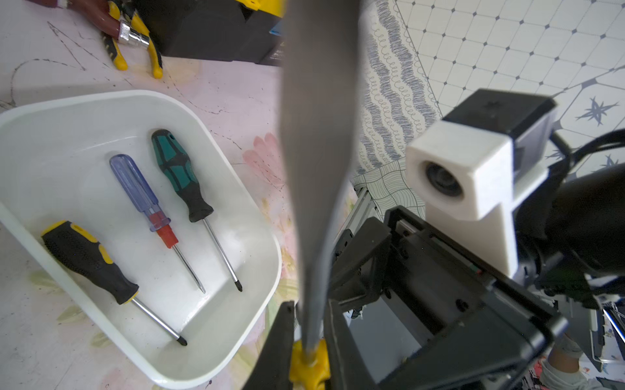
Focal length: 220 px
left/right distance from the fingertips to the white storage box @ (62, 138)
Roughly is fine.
Roughly 22 cm to the left.
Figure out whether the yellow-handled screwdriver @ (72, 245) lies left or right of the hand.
Left for the yellow-handled screwdriver @ (72, 245).
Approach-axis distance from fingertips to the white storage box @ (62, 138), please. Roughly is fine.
Approximately 13 cm.
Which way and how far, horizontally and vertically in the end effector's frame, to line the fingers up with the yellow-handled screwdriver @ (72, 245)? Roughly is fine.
It's 19 cm to the left and 3 cm down in the gripper's frame.
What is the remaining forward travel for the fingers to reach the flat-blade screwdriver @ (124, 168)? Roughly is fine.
Roughly 15 cm.
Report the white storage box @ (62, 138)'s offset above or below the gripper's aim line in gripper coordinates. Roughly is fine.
The up/down offset of the white storage box @ (62, 138) from the tool axis, in the gripper frame, is 4 cm up.
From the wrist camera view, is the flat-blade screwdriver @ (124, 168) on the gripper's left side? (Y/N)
Y.
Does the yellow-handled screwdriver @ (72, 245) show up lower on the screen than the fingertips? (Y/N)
N.
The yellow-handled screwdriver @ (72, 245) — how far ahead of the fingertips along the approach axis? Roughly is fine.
Approximately 8 cm.
